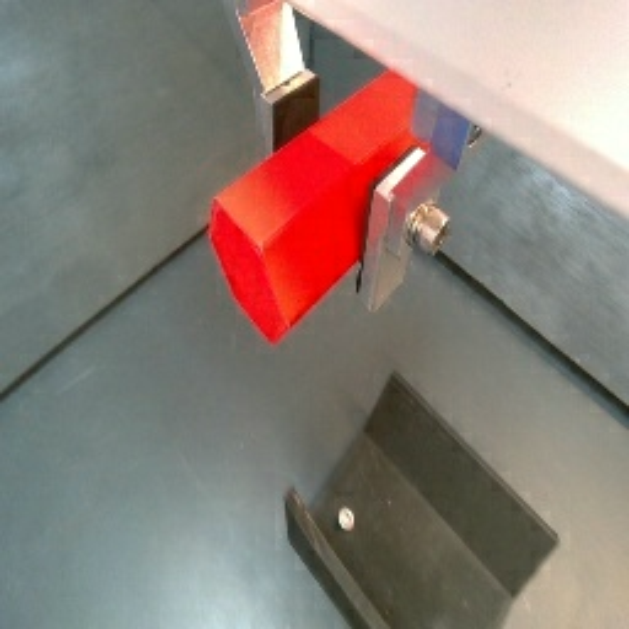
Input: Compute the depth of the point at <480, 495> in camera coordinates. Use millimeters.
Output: 238 mm
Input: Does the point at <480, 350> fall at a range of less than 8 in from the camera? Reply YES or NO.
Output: NO
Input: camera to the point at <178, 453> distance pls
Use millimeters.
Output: 276 mm
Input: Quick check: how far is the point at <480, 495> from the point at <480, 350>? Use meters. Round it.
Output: 0.11 m
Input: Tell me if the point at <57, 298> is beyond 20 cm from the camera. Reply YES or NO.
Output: YES
